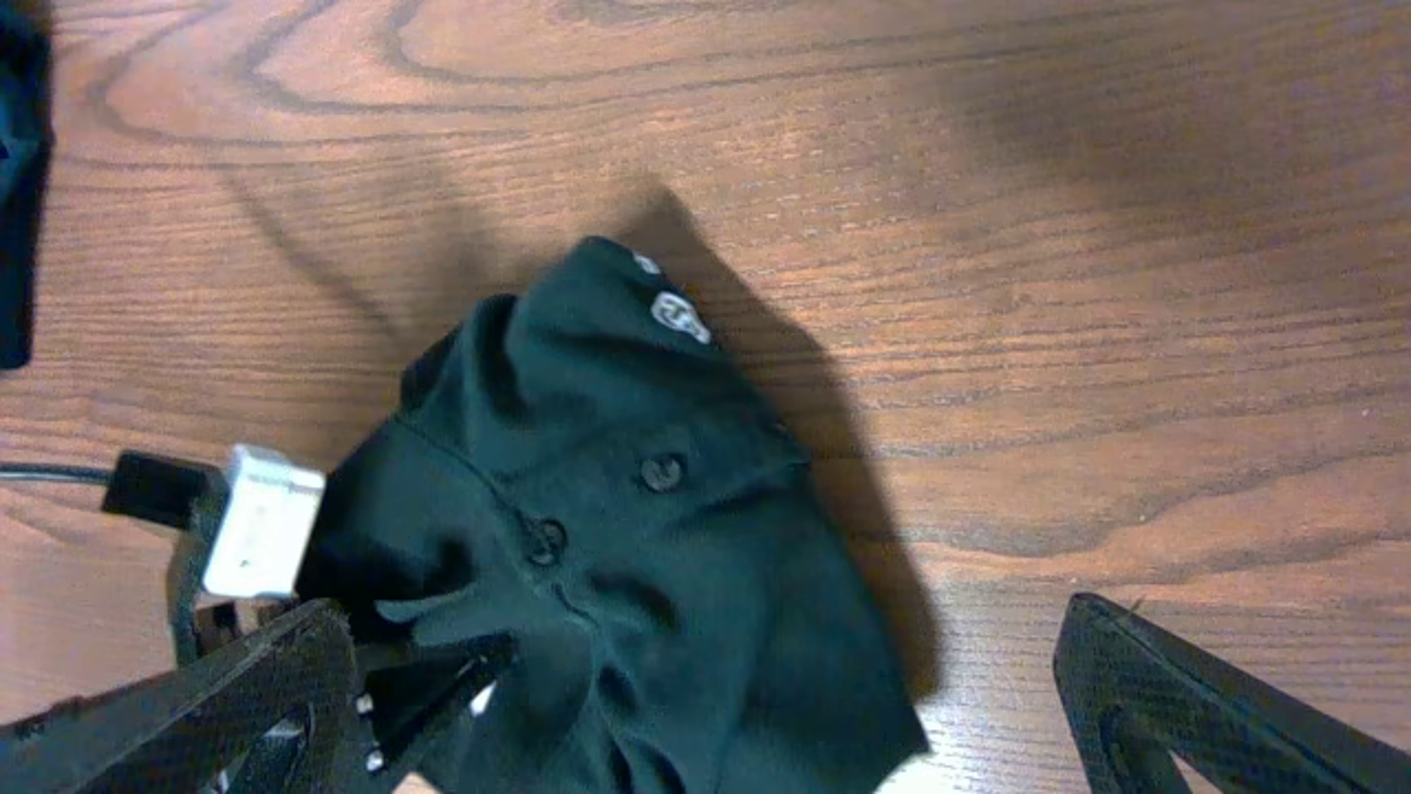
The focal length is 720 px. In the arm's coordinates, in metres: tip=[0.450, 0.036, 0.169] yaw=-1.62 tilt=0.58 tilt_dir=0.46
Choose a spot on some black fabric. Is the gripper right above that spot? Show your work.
Black fabric: at (569, 508)
Where the gripper would land: (848, 524)
Gap right in the image ~ -0.092 m
Gap up in the image ~ 0.005 m
Image right, in the arm's axes = (cos(yaw), sin(yaw)) = (cos(-1.62), sin(-1.62)) = (-0.049, -0.999)
Image up, in the arm's axes = (-sin(yaw), cos(yaw)) = (0.999, -0.049)
Move = gap right * image right + gap up * image up = -0.092 * (-0.049, -0.999) + 0.005 * (0.999, -0.049) = (0.010, 0.092) m
New position = tip + move = (0.450, 0.036) + (0.010, 0.092) = (0.460, 0.128) m
Length of the move = sqrt(0.010**2 + 0.092**2) = 0.093 m
Lined up (within 0.02 m)? 0.093 >= 0.02, so no
